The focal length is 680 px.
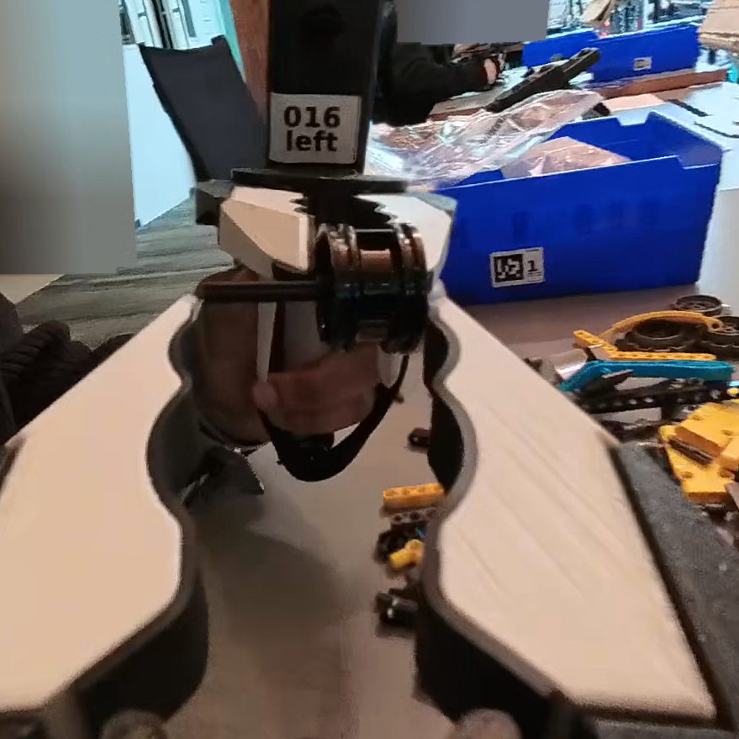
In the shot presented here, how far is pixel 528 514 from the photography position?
0.084m

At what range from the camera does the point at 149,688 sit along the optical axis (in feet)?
0.221

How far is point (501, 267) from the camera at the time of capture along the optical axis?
551mm

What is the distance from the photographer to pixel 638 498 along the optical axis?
0.088 m

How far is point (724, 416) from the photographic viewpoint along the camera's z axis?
1.159 feet

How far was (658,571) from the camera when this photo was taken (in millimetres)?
78

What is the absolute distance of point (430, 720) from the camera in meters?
0.239

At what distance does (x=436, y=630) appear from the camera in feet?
0.242

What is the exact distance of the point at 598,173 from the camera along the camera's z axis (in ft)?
1.643
